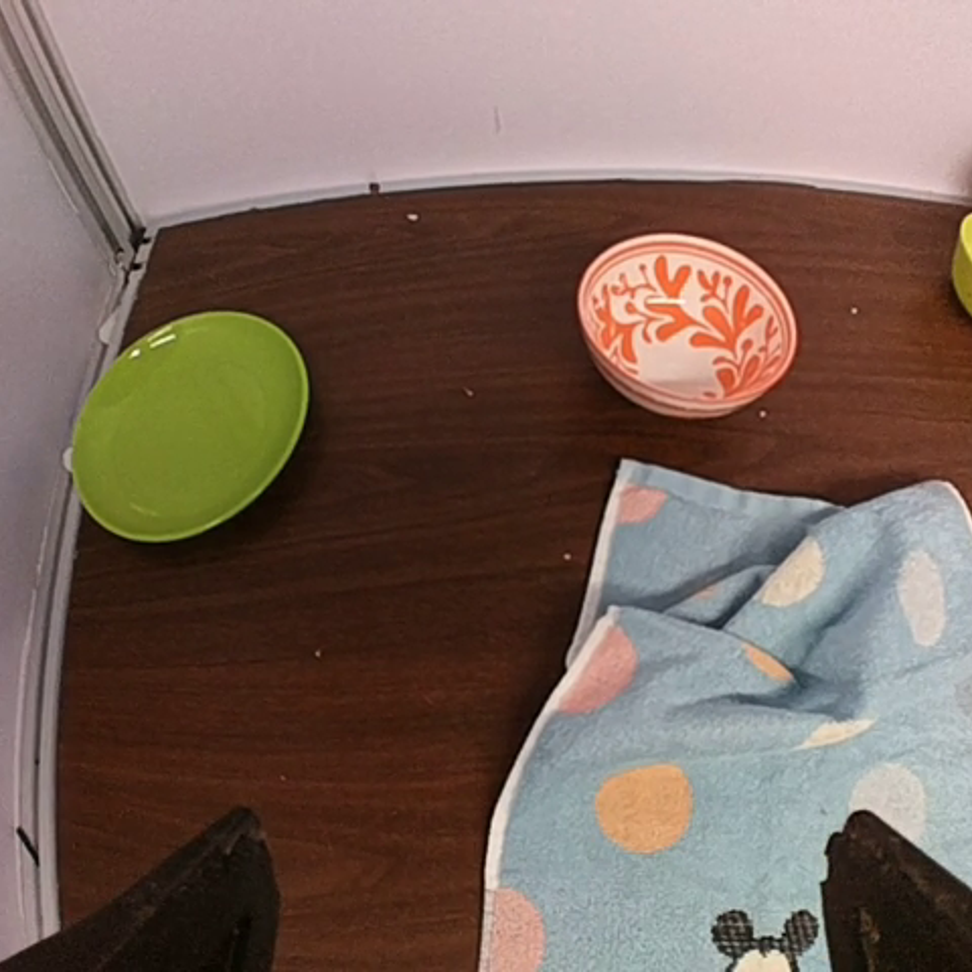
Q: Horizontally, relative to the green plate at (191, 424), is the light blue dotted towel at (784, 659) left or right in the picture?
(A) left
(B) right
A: B
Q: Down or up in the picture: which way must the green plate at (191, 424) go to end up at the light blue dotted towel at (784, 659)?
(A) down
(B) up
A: A
